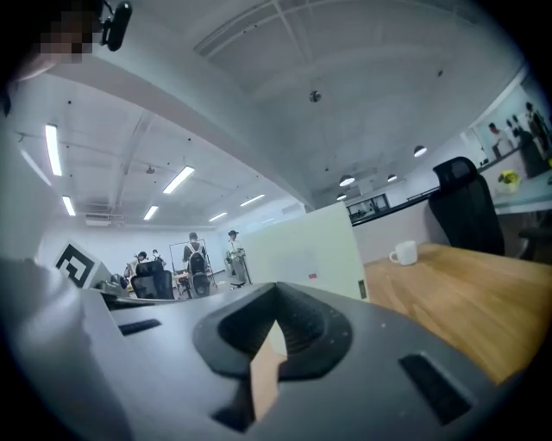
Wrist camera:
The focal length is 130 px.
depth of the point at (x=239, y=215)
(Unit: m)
It's roughly 5.96 meters from the lens.
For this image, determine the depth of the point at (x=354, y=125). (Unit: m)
2.81 meters or so.
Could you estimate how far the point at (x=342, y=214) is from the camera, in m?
It's about 0.22 meters away.
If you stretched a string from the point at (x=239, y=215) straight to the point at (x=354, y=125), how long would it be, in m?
Looks like 5.55 meters.
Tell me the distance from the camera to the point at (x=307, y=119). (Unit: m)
Roughly 2.59 meters from the viewpoint.
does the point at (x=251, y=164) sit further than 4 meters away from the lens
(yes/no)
no
